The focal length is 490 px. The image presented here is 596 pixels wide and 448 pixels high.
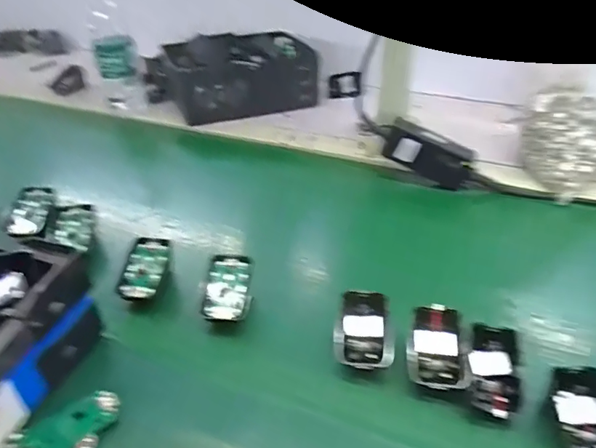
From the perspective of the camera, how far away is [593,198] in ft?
2.072

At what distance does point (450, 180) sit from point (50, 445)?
0.516m

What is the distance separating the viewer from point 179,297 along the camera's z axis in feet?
1.621

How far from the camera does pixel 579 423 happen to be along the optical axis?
360mm

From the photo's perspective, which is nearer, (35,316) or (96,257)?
(35,316)

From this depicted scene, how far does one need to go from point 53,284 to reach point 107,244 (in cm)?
21.4

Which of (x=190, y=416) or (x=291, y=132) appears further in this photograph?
(x=291, y=132)

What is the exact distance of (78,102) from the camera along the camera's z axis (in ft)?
3.272

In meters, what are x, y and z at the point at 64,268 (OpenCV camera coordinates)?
(-0.183, 0.035, 0.383)

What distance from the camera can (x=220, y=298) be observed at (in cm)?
46.1

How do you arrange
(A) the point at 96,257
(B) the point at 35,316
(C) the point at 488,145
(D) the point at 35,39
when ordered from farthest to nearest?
(D) the point at 35,39, (C) the point at 488,145, (A) the point at 96,257, (B) the point at 35,316

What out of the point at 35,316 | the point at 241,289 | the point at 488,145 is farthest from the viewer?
the point at 488,145

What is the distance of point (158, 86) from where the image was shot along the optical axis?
3.047 feet

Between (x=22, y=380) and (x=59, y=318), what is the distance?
5.0 cm

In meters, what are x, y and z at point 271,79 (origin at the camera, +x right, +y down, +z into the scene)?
(-0.045, -0.246, 0.836)

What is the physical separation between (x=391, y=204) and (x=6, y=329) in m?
0.569

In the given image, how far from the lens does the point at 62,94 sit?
0.963 metres

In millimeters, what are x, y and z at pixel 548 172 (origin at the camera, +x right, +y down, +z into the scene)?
(320, -65, 625)

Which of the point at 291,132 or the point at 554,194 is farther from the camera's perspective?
the point at 291,132

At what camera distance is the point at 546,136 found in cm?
62.8

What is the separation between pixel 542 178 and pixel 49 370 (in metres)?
0.590

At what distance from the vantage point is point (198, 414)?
40.0cm

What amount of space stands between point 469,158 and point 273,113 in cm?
34.2
